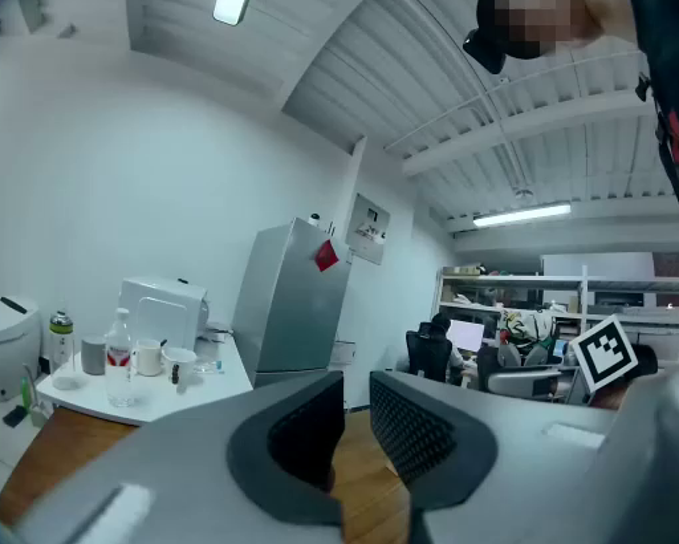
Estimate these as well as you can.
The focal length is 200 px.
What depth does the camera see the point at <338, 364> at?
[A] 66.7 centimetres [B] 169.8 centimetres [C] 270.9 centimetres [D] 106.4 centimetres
B

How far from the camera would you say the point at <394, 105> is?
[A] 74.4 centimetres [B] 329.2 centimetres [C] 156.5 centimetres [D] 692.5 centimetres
C

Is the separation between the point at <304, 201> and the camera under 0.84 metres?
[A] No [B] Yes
A

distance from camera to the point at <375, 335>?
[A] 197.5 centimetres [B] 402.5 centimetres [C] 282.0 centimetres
A

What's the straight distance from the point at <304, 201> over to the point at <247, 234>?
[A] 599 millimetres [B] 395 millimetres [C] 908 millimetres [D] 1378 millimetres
A

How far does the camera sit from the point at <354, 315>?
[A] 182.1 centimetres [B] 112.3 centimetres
A

